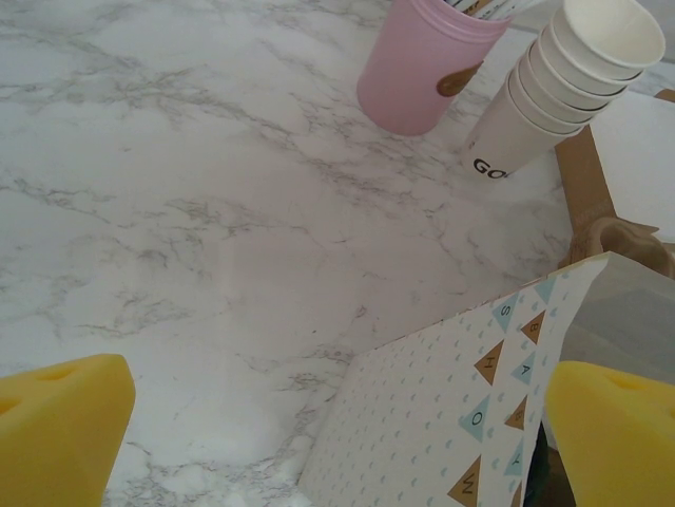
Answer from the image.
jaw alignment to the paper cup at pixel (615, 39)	220 millimetres to the right and 62 millimetres up
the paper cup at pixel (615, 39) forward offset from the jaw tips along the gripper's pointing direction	308 millimetres
